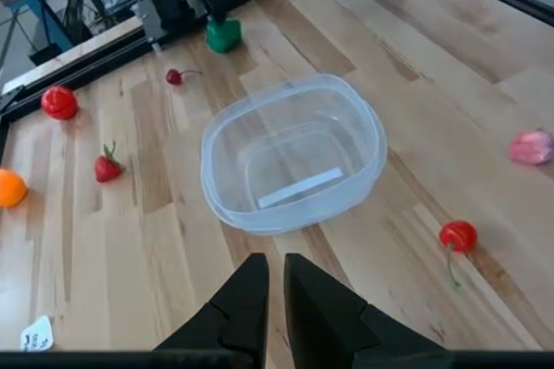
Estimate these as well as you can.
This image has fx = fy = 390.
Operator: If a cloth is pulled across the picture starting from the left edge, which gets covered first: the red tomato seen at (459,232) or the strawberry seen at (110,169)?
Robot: The strawberry
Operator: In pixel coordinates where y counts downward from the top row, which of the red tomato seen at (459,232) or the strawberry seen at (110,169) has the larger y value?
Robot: The red tomato
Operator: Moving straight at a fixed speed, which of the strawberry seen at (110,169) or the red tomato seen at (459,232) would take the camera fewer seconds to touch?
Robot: The red tomato
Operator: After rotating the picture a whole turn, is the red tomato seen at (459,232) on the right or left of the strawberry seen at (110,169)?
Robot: Right
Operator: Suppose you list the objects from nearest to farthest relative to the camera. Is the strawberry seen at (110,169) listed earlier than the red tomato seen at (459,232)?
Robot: No
